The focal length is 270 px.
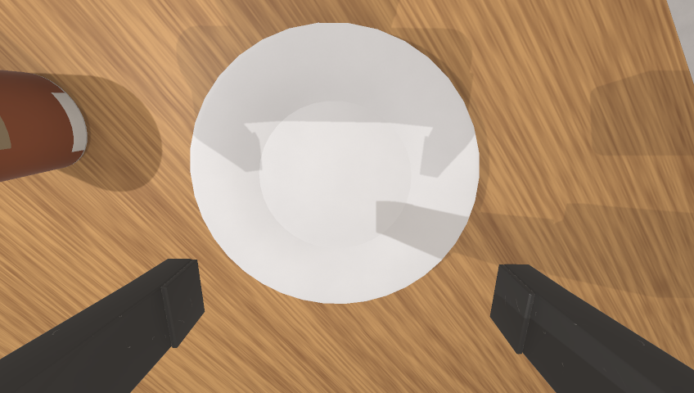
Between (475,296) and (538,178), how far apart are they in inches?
4.38

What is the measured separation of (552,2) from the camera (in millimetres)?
168

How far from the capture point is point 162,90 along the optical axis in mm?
190

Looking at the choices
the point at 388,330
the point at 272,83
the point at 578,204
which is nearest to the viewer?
the point at 272,83

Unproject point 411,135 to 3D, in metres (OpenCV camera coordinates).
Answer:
(0.044, -0.042, 0.190)

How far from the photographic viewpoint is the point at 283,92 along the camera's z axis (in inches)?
7.08

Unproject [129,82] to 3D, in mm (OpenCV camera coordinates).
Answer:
(-149, -79, 188)

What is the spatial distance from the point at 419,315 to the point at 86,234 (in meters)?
0.293

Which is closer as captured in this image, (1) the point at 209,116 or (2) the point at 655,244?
(1) the point at 209,116

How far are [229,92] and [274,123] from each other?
0.109ft

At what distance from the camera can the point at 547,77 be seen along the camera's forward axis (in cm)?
18.2

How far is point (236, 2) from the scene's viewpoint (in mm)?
172

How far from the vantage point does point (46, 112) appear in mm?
170

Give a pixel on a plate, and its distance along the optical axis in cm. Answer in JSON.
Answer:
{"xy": [335, 163], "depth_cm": 20.0}

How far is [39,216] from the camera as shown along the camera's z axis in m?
0.223

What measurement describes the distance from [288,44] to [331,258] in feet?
0.506

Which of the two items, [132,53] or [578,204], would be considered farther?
[578,204]

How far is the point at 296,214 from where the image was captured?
213 mm
